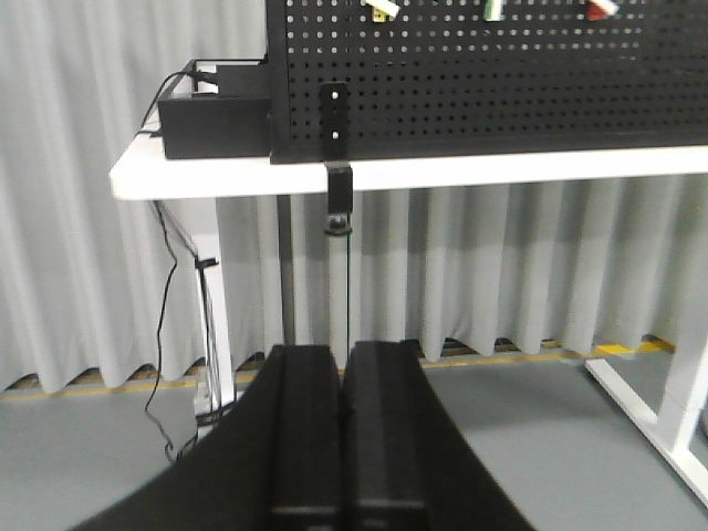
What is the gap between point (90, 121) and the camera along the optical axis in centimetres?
129.8

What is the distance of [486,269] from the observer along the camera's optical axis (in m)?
1.548

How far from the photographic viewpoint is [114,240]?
1422mm

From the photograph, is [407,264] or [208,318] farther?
[407,264]

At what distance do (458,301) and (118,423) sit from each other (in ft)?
3.242

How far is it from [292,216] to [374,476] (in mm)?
1328

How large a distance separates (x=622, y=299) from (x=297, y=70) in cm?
145.4

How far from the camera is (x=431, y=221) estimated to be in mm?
1458

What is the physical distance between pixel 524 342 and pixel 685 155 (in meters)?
1.049

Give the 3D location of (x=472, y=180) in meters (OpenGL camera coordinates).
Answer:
(0.161, 0.076, -0.667)

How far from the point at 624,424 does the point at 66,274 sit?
4.946 feet

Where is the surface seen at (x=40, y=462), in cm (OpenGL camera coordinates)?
(-70.9, -51.8, -130.3)

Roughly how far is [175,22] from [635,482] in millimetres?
1482

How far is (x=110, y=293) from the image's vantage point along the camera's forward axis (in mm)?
1446

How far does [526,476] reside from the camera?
128.3 centimetres

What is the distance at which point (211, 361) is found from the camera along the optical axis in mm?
1014

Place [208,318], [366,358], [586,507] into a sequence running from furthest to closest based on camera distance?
[586,507], [208,318], [366,358]

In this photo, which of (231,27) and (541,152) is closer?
(541,152)

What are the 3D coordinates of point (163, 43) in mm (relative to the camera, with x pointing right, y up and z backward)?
(-408, 459, -1266)

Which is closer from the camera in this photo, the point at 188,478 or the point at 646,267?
the point at 188,478

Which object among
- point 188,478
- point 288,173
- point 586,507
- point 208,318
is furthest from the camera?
point 586,507

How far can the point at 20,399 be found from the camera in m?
1.507

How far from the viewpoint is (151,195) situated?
24.27 inches
